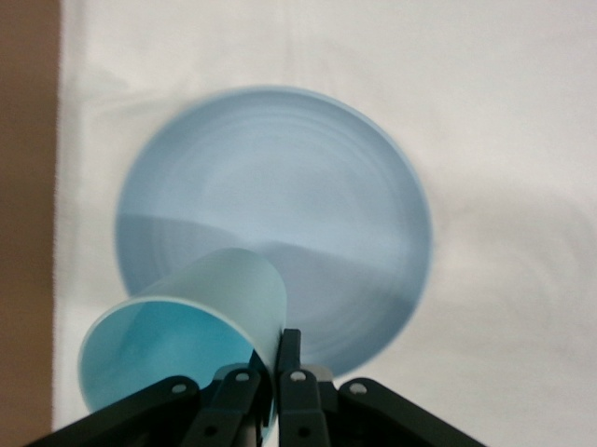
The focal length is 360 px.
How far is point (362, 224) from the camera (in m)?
0.235
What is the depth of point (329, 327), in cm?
25.3
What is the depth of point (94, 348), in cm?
13.3
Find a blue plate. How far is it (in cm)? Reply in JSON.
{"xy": [278, 172], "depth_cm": 22.8}
